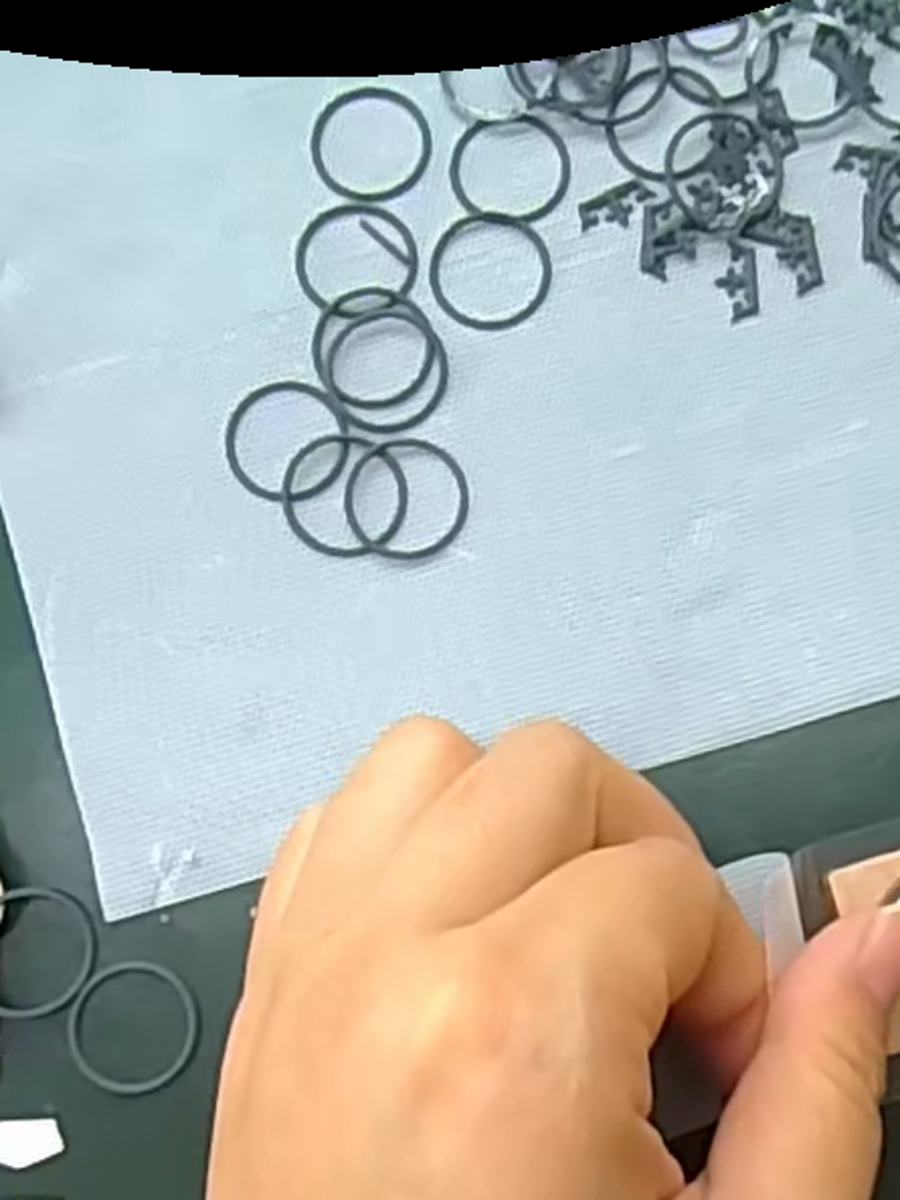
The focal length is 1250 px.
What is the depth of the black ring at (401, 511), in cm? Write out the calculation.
Edges: (342, 500), (471, 500)
Real span ≈ 2.1 cm
Span in the image = 471 - 342 = 129 px
Distance = focal length × real span / span in the image = 1250 × 2.1 / 129 = 20.3 cm
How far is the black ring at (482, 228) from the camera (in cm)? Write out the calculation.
Edges: (427, 271), (553, 271)
Real span ≈ 2.1 cm
Span in the image = 553 - 427 = 126 px
Distance = focal length × real span / span in the image = 1250 × 2.1 / 126 = 20.8 cm
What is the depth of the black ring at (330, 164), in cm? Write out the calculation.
Edges: (309, 146), (433, 146)
Real span ≈ 2.1 cm
Span in the image = 433 - 309 = 124 px
Distance = focal length × real span / span in the image = 1250 × 2.1 / 124 = 21.2 cm
